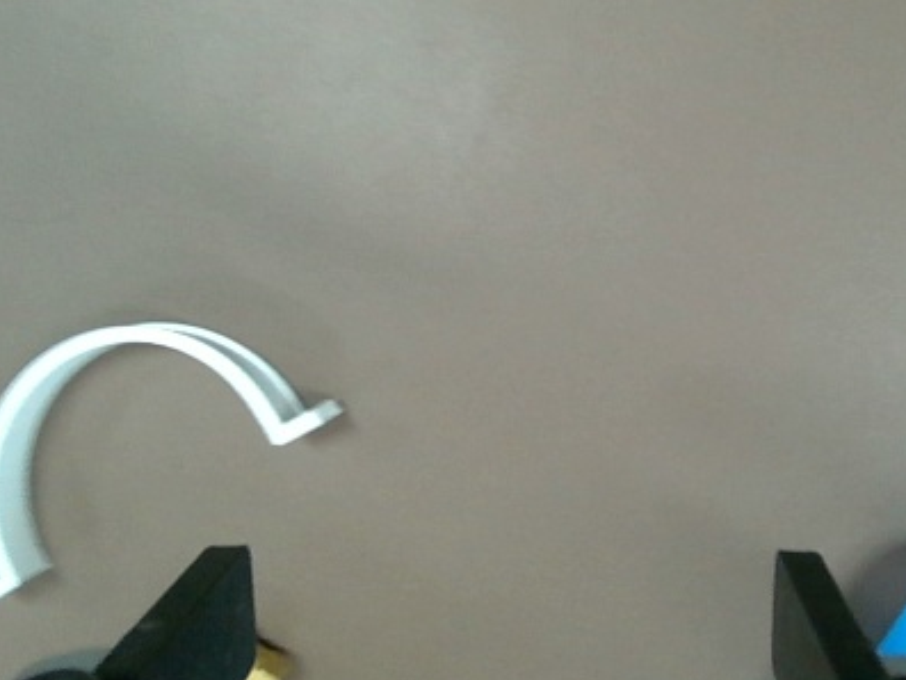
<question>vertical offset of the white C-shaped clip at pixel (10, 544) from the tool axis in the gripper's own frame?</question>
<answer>Down 97 mm</answer>
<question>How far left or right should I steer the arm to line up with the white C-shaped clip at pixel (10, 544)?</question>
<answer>Left 261 mm</answer>
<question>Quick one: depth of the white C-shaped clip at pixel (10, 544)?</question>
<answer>425 mm</answer>
